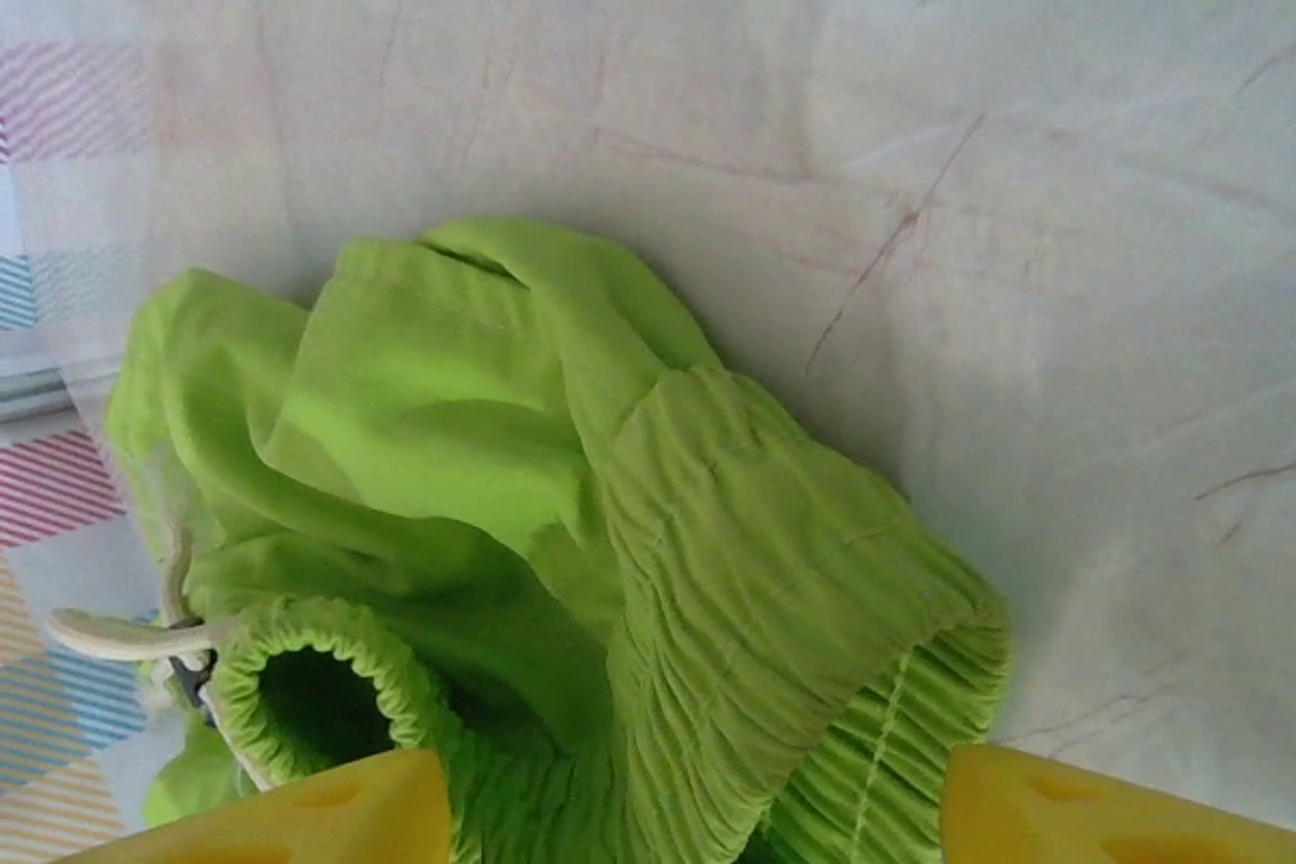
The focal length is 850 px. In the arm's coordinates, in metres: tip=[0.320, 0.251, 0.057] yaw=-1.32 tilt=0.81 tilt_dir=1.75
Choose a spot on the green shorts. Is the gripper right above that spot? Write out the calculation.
Green shorts: pixel (624, 643)
Where the gripper would land: (744, 754)
Error right in the image ≈ -0.029 m
Error up in the image ≈ -0.002 m
Image right, in the arm's axes = (cos(yaw), sin(yaw)) = (cos(-1.32), sin(-1.32)) = (0.248, -0.969)
Image up, in the arm's axes = (-sin(yaw), cos(yaw)) = (0.969, 0.248)
Move = error right × image right + error up × image up = -0.029 × (0.248, -0.969) + (-0.002) × (0.969, 0.248) = (-0.009, 0.028) m
New position = tip + move = (0.320, 0.251) + (-0.009, 0.028) = (0.311, 0.279) m
Distance to move = √((-0.009)² + 0.028²) = 0.029 m
Lined up (within 0.02 m)? 0.029 ≥ 0.02, so no
